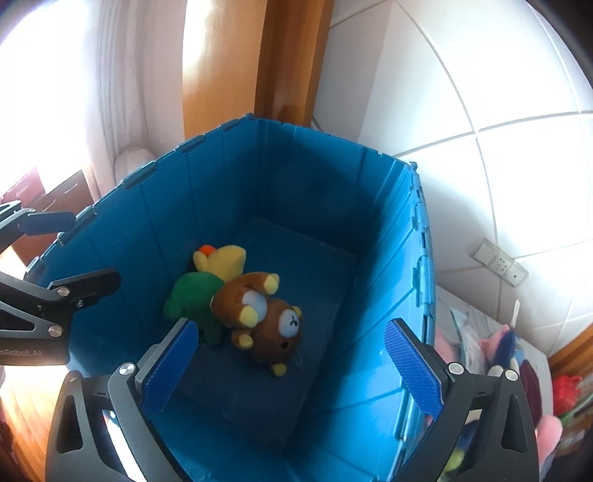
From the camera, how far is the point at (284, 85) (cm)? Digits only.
46.1

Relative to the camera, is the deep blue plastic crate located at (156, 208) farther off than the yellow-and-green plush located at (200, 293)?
no

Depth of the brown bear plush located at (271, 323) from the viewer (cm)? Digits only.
35.5

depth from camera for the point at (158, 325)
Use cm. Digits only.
38.4

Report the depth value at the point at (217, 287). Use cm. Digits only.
39.8

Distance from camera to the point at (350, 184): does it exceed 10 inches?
yes

